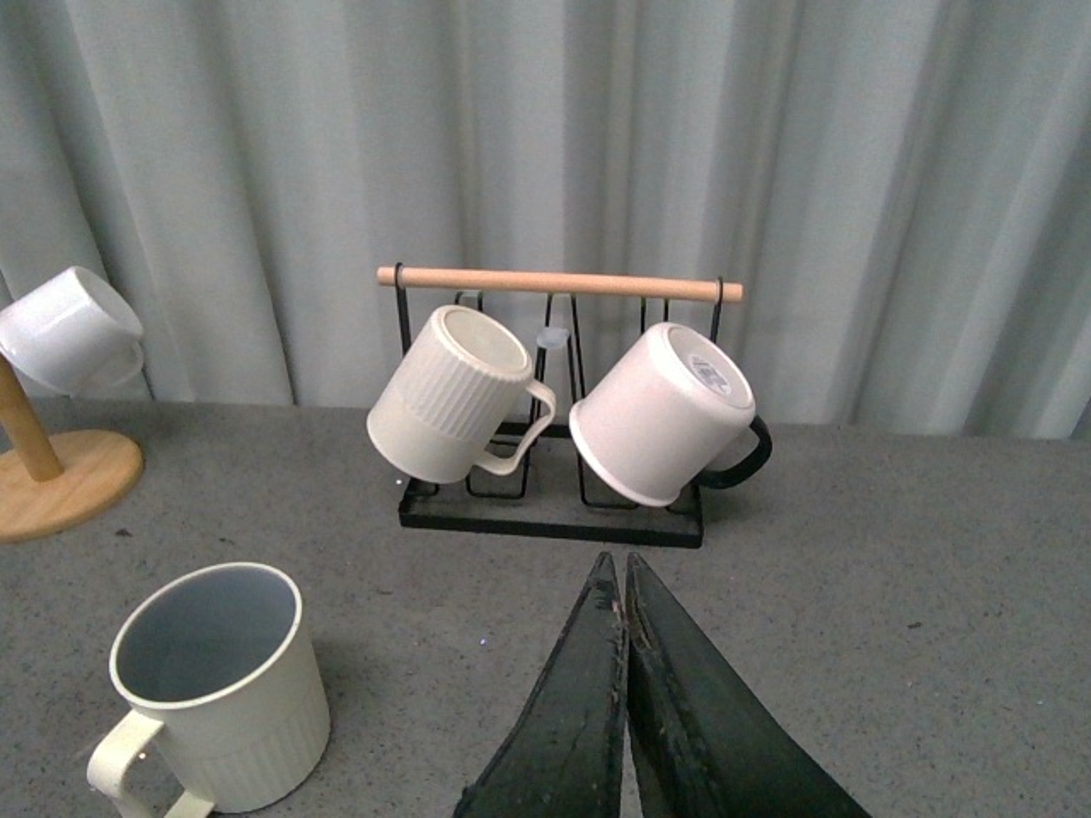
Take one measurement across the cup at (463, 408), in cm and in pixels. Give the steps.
True size ≈ 11.5 cm
Opposite edges: (418, 477), (512, 335)
Apparent size = √((512 - 418)² + (477 - 335)²) = 170 px
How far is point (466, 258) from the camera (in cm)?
59.4
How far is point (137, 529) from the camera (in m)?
0.510
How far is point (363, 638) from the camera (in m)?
0.425
